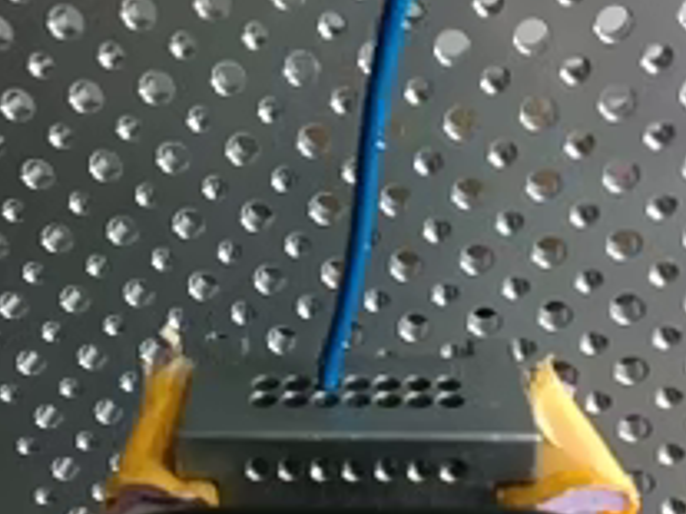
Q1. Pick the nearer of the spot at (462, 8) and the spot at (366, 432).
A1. spot at (366, 432)

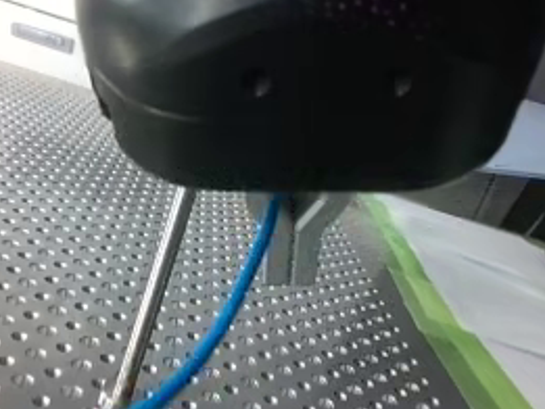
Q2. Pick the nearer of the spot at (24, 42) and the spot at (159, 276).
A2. spot at (159, 276)

